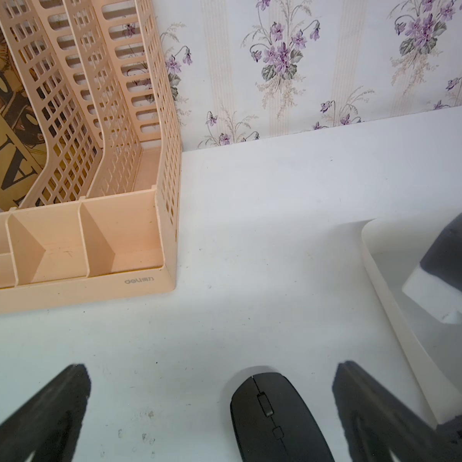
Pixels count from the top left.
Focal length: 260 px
hmm, the scroll wheel... left of my hand or right?
(a) right (b) left
a

How far sideways, vertically and forward or back is the black mouse from the tool tip?
(a) 4.5 centimetres to the left, 11.4 centimetres up and 4.0 centimetres forward (b) 4.5 centimetres to the right, 11.4 centimetres down and 4.0 centimetres forward (c) 4.5 centimetres to the right, 11.4 centimetres up and 4.0 centimetres forward (d) 4.5 centimetres to the left, 11.4 centimetres down and 4.0 centimetres forward
b

How far does the hand have to reach forward to get level with the scroll wheel?
(a) 5.8 centimetres (b) 2.9 centimetres (c) 1.5 centimetres
a

